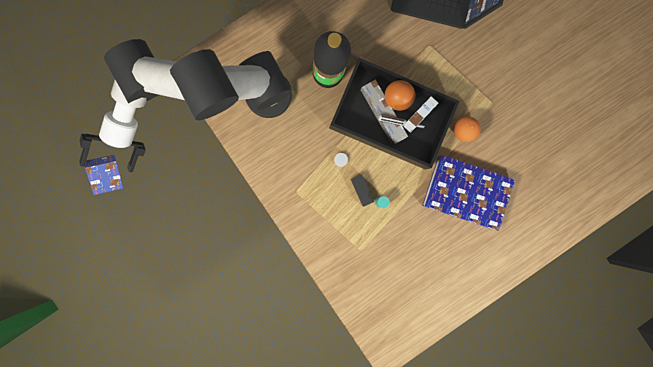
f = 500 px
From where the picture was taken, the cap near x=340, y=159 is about 1.41 m away.
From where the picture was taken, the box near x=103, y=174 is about 1.24 m away.
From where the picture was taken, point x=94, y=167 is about 1.22 m away.
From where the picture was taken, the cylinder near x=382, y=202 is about 1.38 m away.
